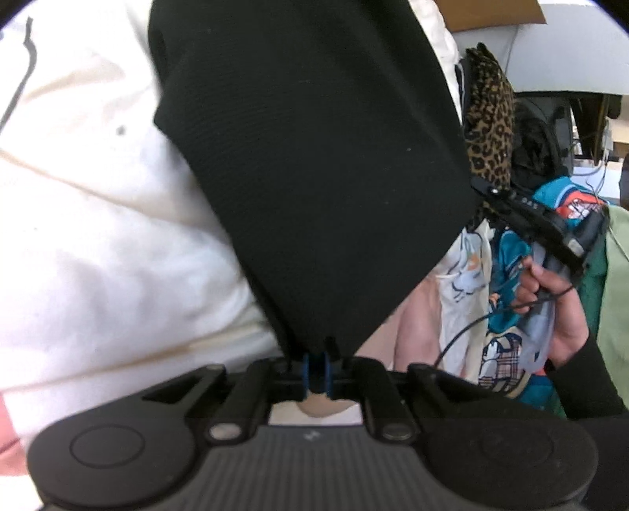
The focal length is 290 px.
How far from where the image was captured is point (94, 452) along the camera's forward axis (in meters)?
0.038

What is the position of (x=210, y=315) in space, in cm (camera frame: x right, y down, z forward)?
(-4.7, 2.0, 12.9)

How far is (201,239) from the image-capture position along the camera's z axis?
12.4 cm

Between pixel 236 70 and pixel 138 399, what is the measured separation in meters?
0.132

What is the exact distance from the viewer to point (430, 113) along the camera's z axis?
0.226 meters

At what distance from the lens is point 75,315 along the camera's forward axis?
0.282 ft

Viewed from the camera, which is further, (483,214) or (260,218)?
(483,214)

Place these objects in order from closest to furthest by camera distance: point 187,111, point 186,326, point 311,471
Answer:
point 311,471, point 187,111, point 186,326

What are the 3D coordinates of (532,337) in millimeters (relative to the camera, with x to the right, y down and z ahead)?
(282, 81, 279)

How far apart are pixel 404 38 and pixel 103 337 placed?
11.76 inches

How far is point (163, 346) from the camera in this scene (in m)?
0.113

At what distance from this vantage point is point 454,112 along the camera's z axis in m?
0.241

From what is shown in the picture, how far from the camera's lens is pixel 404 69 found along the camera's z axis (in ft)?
0.641

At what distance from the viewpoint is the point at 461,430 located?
0.050 metres

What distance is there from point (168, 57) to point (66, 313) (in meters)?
0.117

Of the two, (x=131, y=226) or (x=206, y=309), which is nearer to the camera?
(x=131, y=226)

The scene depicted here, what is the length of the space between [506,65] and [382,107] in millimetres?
505

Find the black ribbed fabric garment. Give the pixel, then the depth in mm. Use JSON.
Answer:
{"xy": [314, 165], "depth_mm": 146}
